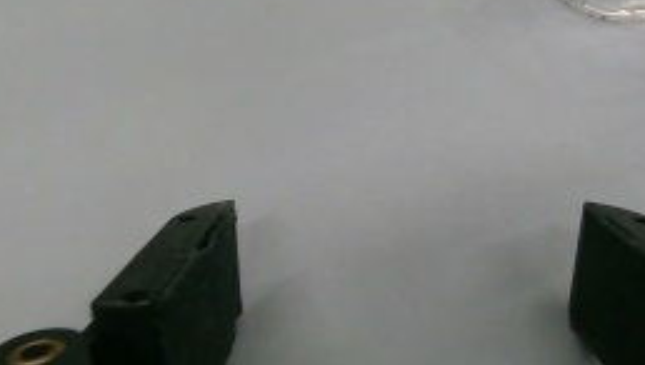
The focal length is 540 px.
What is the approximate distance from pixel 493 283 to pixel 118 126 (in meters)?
0.10

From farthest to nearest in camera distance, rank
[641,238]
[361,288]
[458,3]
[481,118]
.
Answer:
1. [458,3]
2. [481,118]
3. [361,288]
4. [641,238]

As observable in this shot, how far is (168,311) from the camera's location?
0.224 ft

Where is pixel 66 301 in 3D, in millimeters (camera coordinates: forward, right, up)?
(117, -54, -25)

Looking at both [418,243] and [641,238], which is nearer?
[641,238]

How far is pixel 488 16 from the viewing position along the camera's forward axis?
6.04 inches

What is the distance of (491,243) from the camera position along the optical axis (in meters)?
0.12

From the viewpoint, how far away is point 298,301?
11.2 centimetres

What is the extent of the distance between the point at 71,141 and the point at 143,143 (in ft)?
0.06

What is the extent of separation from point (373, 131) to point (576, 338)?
6.6cm

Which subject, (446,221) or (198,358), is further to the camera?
(446,221)

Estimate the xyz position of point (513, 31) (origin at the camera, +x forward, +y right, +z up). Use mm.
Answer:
(149, 53, 42)

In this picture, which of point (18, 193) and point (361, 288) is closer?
point (361, 288)

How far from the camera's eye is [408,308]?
109mm

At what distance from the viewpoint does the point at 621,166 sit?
12.2 cm

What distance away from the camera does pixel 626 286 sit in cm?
7.5

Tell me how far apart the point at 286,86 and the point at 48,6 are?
0.08 metres

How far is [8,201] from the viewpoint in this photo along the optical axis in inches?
5.28

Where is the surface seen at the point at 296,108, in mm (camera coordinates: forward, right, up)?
(141, -6, 19)

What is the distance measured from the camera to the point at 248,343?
108 mm

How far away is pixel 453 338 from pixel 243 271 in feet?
0.15

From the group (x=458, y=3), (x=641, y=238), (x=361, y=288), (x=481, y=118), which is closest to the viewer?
(x=641, y=238)

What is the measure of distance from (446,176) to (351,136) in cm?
2.6
